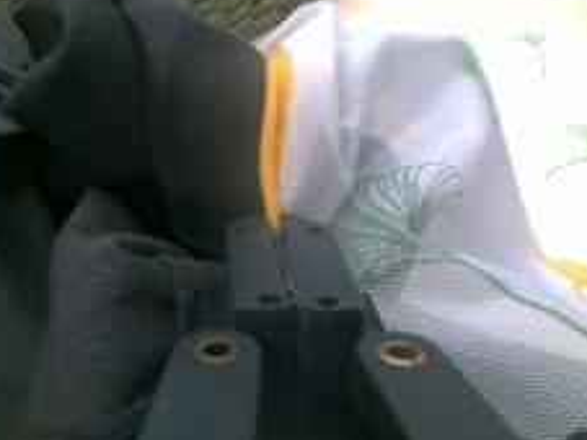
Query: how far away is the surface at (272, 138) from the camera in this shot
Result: 132 millimeters.
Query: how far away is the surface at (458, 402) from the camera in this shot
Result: 64 millimeters.
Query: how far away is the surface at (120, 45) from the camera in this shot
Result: 132 millimeters.
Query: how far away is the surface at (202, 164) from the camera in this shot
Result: 138 millimeters.
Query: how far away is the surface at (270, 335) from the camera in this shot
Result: 81 millimeters.
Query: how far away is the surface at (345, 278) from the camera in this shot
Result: 89 millimeters.
